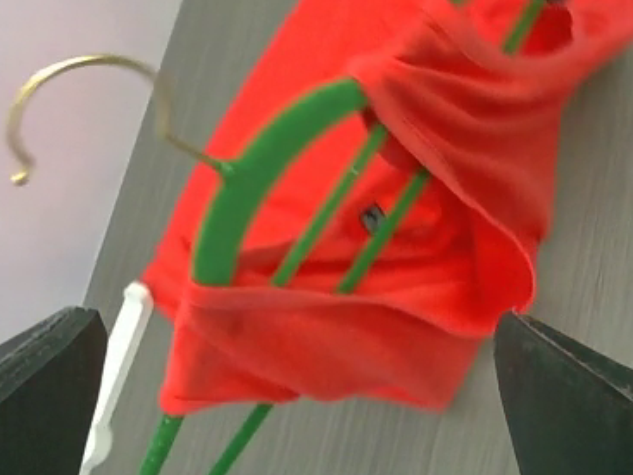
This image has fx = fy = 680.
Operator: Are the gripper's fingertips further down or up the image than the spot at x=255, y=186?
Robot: Down
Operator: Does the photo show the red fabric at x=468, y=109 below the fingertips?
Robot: No
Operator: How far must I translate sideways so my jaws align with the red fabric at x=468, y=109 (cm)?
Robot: Right: 7.9 centimeters
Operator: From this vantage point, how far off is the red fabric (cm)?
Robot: 32.5 centimeters
